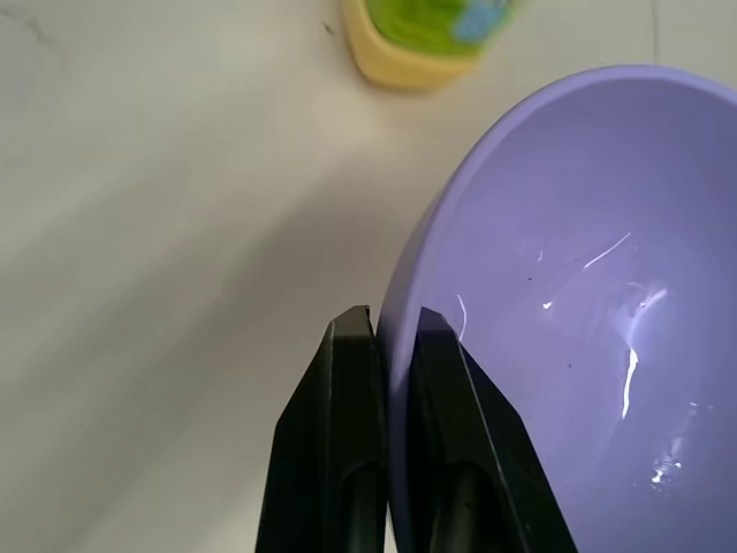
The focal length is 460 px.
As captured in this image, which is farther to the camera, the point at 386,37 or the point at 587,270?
the point at 386,37

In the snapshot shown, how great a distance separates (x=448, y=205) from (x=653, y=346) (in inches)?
4.38

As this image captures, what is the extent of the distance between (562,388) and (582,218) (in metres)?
0.052

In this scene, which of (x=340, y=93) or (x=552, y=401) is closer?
(x=552, y=401)

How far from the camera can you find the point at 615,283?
141 millimetres

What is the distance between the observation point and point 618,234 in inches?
5.38

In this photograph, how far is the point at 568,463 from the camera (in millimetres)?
137

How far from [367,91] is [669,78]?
154mm

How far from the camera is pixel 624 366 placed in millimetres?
143

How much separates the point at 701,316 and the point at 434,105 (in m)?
0.146

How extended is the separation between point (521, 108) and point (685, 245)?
0.316 feet

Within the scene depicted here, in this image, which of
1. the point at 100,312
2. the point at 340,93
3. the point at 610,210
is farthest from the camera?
the point at 340,93

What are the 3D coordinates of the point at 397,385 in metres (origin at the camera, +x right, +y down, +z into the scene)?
(0.005, 0.017, 0.070)

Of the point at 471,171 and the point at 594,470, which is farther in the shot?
the point at 594,470

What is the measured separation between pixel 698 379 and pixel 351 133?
0.166m

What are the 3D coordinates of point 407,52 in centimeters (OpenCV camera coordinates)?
(1.8, -9.3, 18.7)

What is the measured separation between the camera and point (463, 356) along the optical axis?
70 millimetres

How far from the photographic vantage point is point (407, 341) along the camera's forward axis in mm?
70

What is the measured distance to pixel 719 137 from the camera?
110mm

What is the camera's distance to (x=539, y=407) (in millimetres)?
136

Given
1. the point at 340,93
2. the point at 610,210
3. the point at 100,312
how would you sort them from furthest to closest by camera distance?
the point at 340,93
the point at 100,312
the point at 610,210

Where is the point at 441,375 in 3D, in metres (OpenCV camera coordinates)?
(0.012, 0.014, 0.066)

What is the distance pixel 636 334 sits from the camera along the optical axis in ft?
0.471
